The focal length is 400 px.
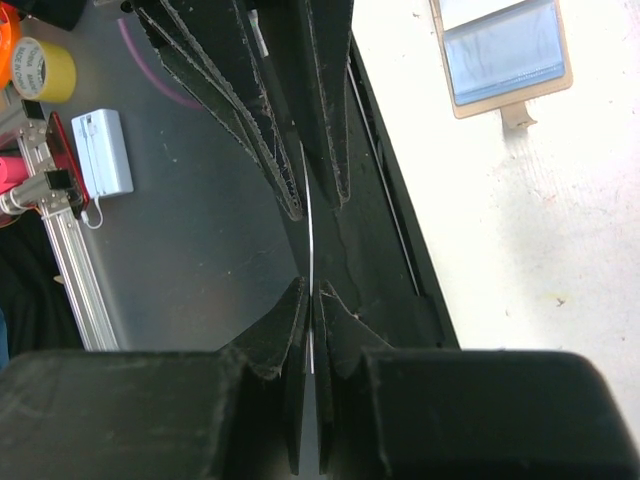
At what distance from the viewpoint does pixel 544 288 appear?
1.267ft

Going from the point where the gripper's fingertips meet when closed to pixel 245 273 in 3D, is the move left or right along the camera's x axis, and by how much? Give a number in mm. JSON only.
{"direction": "left", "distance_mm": 94}

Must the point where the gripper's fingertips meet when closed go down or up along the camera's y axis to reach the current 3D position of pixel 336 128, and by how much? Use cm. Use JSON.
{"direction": "up", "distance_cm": 5.2}

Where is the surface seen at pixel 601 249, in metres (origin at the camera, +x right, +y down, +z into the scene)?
(0.264, 0.010, 0.362)

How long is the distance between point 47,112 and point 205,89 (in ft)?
2.160

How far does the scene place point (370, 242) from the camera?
0.451 meters

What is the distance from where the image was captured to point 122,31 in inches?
21.55

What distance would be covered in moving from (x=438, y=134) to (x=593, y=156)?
140 millimetres

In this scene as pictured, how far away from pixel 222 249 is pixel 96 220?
0.240 metres

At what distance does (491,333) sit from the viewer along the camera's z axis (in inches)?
16.24

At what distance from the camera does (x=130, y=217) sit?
59.5 cm

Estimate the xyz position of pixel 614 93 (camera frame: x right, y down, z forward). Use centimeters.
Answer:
(26.0, -12.7, 34.2)

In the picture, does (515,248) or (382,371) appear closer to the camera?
(382,371)

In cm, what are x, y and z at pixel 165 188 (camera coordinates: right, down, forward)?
(-21.7, -7.1, 56.0)

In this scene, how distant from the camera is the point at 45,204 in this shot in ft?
2.174

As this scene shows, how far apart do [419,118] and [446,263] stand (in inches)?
6.13

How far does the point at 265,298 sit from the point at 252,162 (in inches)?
6.95

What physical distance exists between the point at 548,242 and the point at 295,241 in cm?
27.4

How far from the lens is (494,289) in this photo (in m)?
0.405

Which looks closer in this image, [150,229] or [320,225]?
[320,225]

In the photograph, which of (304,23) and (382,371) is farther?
(304,23)

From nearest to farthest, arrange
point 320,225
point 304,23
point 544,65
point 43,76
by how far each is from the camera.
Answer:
point 304,23
point 544,65
point 320,225
point 43,76

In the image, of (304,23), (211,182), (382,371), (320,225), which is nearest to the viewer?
(382,371)

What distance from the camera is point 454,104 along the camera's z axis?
0.394 metres

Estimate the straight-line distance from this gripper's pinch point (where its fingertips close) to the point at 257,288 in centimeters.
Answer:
38.3

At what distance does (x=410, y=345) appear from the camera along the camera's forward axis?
45.1 cm

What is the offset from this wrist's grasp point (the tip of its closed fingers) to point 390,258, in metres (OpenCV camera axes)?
(0.085, 0.004, 0.296)
